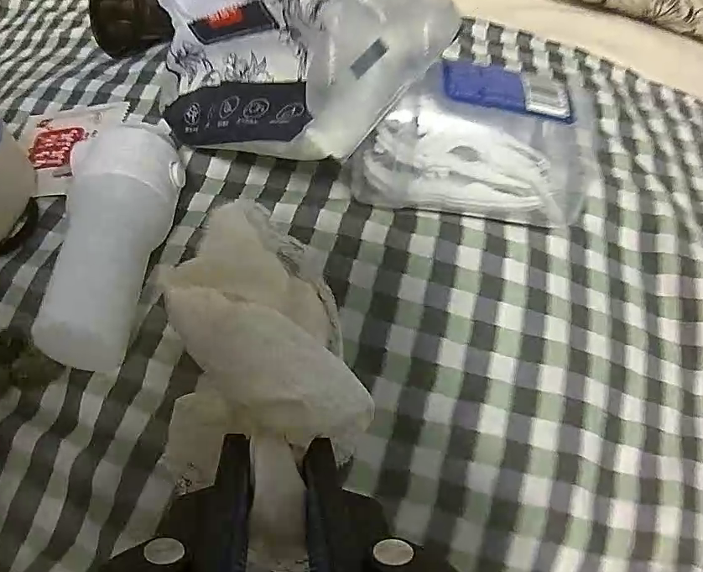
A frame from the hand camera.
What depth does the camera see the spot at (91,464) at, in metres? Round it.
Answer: Approximately 0.15 m.
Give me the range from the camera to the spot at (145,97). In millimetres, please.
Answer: 243 mm, roughly.
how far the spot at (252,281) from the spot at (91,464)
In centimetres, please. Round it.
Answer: About 9 cm.
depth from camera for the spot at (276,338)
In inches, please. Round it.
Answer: Approximately 5 in.
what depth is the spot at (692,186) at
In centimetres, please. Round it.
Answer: I'd say 23 cm.
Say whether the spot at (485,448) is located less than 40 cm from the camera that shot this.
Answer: Yes
